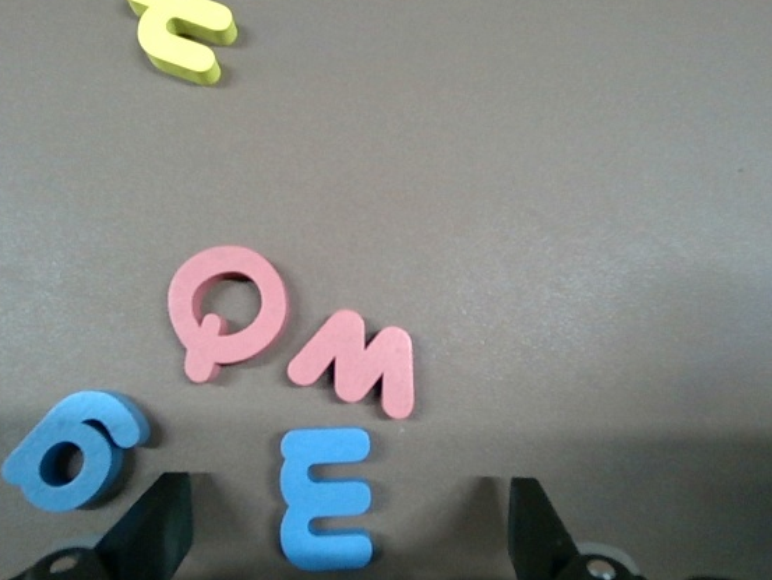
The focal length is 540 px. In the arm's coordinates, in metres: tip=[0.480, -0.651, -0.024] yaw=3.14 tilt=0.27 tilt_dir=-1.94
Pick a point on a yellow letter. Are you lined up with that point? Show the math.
Yellow letter: pixel (175, 13)
Where the gripper would land: (351, 502)
Offset right in the image ≈ -0.051 m
Offset up in the image ≈ 0.145 m
Image right, in the arm's axes = (cos(yaw), sin(yaw)) = (cos(3.14), sin(3.14)) = (-1.000, 0.002)
Image up, in the arm's axes = (-sin(yaw), cos(yaw)) = (-0.002, -1.000)
Move = offset right × image right + offset up × image up = -0.051 × (-1.000, 0.002) + 0.145 × (-0.002, -1.000) = (0.051, -0.145) m
Goal = tip + move = (0.480, -0.651) + (0.051, -0.145) = (0.531, -0.796) m
Length of the move = √(0.051² + (-0.145)²) = 0.154 m
Lined up (within 0.02 m)? 0.154 ≥ 0.02, so no
